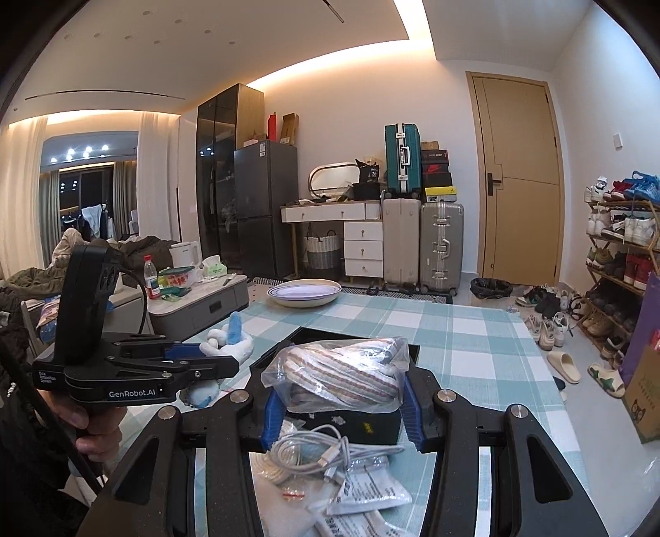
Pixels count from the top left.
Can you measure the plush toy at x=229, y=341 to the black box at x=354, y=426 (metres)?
0.15 meters
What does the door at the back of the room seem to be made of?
The door seems to be made of light brown wood or a wood-look material.
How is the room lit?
brightly, with warm strip lights along the ceiling
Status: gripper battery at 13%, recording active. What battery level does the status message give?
13%
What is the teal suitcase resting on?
on top of a grey suitcase
